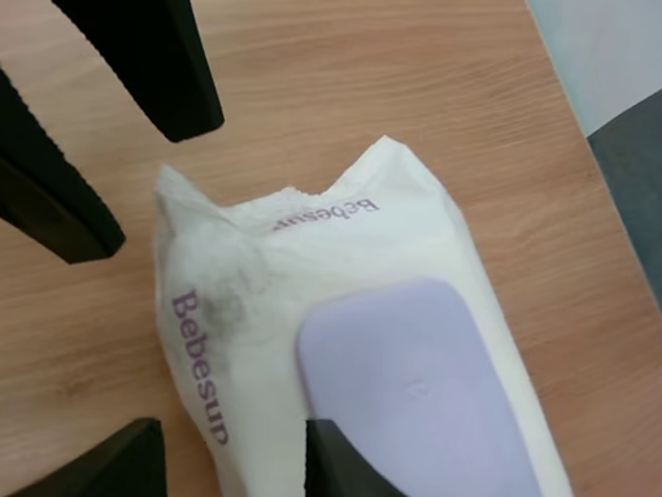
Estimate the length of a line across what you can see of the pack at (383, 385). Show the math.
Actual span ≈ 11.4 cm
Edge pixels: (209, 448), (512, 340)
Span in pixels = √((512 − 209)² + (448 − 340)²) = 322 px
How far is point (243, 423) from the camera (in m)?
0.15
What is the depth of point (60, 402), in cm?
20.1
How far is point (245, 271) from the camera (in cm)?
16.5
